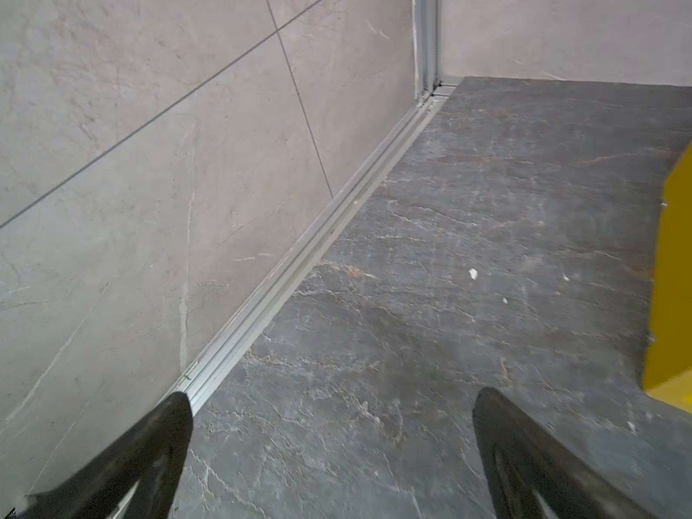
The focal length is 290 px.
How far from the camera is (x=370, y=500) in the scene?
206mm

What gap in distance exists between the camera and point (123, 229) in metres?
0.243

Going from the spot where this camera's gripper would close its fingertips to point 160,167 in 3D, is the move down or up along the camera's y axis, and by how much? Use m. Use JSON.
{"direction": "up", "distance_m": 0.124}

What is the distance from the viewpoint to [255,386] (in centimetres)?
26.8

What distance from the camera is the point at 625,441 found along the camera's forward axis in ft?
0.640

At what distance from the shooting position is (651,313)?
22.9cm

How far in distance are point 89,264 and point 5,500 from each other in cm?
21.3

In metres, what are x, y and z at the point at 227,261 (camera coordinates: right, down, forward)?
(-0.143, 0.001, 0.342)

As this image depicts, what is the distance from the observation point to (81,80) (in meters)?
0.189

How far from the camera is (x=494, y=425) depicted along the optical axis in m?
0.089

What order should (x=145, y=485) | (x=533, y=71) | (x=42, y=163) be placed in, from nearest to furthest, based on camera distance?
1. (x=145, y=485)
2. (x=42, y=163)
3. (x=533, y=71)

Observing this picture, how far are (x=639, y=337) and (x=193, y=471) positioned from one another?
356 millimetres

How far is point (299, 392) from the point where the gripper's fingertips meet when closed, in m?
0.175

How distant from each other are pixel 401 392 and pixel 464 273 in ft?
0.390

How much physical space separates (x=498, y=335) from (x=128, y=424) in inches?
15.27

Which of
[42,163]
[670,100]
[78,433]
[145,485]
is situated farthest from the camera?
[670,100]

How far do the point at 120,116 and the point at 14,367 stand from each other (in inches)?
8.01

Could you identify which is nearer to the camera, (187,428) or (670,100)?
(187,428)

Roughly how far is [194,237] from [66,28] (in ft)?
0.566

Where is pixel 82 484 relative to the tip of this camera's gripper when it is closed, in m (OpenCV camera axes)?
(-0.049, -0.004, -0.037)

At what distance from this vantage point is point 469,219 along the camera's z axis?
1.036 feet

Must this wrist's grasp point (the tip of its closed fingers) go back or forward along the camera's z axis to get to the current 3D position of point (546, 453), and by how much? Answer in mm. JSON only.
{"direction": "back", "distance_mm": 25}

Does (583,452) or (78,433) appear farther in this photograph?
(78,433)

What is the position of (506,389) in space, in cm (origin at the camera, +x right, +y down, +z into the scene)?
(11.7, 8.9, 22.4)

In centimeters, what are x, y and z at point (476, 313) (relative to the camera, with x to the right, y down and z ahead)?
(11.2, 4.3, 26.0)

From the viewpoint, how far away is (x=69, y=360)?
249 mm

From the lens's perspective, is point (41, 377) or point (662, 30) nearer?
point (41, 377)
